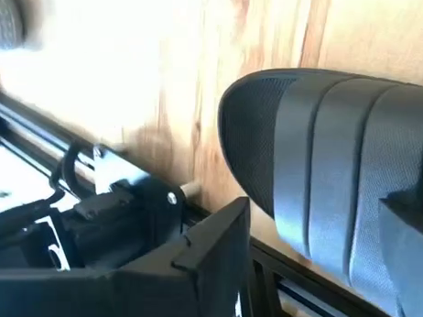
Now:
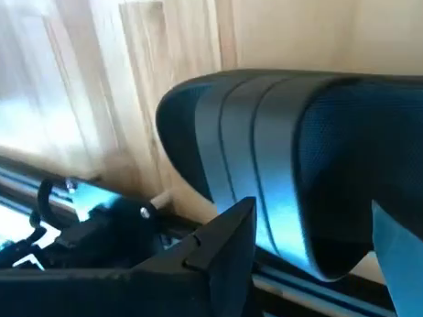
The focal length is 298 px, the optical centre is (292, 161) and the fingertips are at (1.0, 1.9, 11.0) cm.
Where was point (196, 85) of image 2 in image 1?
[276, 76]
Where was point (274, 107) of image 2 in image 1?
[398, 109]
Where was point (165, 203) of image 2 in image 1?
[194, 193]
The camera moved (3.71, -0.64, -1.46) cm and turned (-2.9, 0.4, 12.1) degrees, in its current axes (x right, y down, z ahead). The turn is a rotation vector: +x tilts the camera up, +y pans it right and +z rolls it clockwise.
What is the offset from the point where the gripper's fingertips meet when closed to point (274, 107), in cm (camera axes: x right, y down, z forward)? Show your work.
Same point in image 1: (398, 109)
Lens distortion: small
Corrected for the turn = (398, 109) rotated by (2.9, -0.4, -12.1) degrees = (382, 72)
Parallax in x = 382 - 274 = 108 px
Pixels from centre = 382 - 292 = 90 px
Depth = (focal length × move right - pixels from centre × move ahead) / parallax = (298 × 3.71 - 90 × (-1.46)) / 108 = (1105.58 - (-131.4)) / 108 = 1236.98 / 108 = 11.5 cm
Right of the camera = (x - centre x) × depth / focal length = (274 - 292) × 11.5 / 298 = -0.7 cm
Down from the camera = (y - centre y) × depth / focal length = (107 - 161) × 11.5 / 298 = -2.1 cm
Offset = (right, down, depth) - fingertips = (-0.7, -2.1, 11.5) - (1.0, 1.9, 11.0) = (-1.7, -4.0, 0.5) cm
If I closed now, would that point be between the fingertips? no
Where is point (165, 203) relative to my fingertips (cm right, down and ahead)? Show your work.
Same point in image 1: (194, 193)
Lens distortion: small
Corrected for the turn = (194, 193) rotated by (2.9, -0.4, -12.1) degrees = (200, 198)
Parallax in x = 200 - 165 = 35 px
Pixels from centre = 200 - 292 = -92 px
Depth = (focal length × move right - pixels from centre × move ahead) / parallax = (298 × 3.71 - (-92) × (-1.46)) / 35 = (1105.58 - 134.32) / 35 = 971.26 / 35 = 27.8 cm
Right of the camera = (x - centre x) × depth / focal length = (165 - 292) × 27.8 / 298 = -11.8 cm
Down from the camera = (y - centre y) × depth / focal length = (203 - 161) × 27.8 / 298 = 3.9 cm
Offset = (right, down, depth) - fingertips = (-11.8, 3.9, 27.8) - (1.0, 1.9, 11.0) = (-12.8, 2.0, 16.8) cm
If I closed now, would that point be between the fingertips? no
